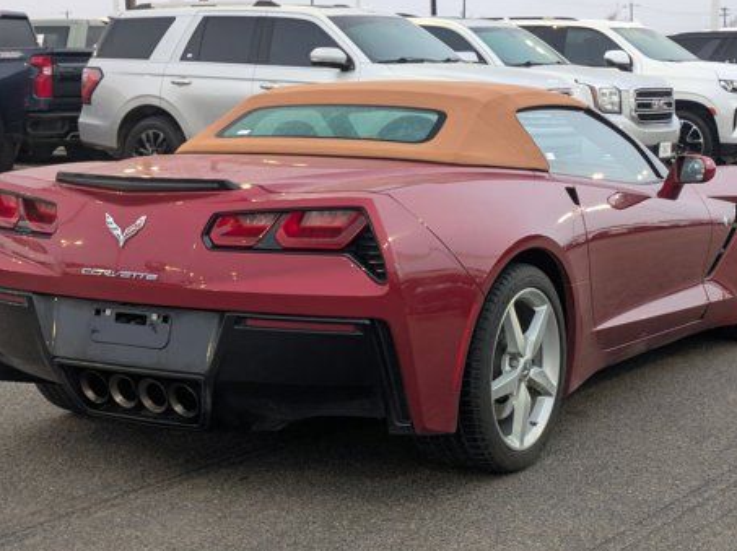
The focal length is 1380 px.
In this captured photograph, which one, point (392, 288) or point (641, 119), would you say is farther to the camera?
point (641, 119)

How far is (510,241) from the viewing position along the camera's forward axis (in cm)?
444

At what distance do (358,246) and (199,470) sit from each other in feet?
3.44

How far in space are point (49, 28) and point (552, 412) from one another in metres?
19.3

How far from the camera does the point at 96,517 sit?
4.13 meters

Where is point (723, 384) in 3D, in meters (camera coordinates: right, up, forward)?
(1.50, -0.46, 5.80)

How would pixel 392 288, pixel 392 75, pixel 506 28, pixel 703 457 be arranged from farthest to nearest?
pixel 506 28 > pixel 392 75 > pixel 703 457 > pixel 392 288

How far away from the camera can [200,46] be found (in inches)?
522

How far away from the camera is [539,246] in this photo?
4611mm

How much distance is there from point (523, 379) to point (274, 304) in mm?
1021

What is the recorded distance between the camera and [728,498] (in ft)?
13.9

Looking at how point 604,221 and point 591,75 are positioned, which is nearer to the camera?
point 604,221

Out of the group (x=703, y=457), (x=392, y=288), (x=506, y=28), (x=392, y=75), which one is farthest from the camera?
(x=506, y=28)

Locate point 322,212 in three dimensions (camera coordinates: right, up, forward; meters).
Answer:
(-0.13, 0.19, 4.09)

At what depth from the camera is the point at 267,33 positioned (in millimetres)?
13133

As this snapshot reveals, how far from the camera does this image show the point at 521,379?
4.59 meters

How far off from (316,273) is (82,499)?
3.47ft

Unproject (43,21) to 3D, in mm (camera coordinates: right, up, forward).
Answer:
(-5284, 4122, 22728)

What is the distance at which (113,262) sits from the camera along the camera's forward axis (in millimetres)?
4249

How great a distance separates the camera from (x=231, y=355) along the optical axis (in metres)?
4.08

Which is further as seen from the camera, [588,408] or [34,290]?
[588,408]

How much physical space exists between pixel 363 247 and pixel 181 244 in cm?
56

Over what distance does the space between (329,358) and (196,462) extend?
0.90m
